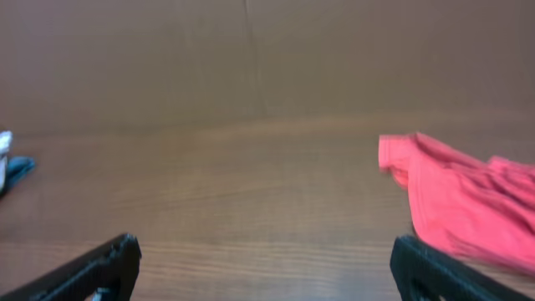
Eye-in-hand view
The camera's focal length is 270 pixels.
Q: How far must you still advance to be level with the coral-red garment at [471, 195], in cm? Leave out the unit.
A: 24.8
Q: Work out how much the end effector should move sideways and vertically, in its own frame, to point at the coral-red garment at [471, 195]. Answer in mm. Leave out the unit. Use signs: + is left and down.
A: -289, 145
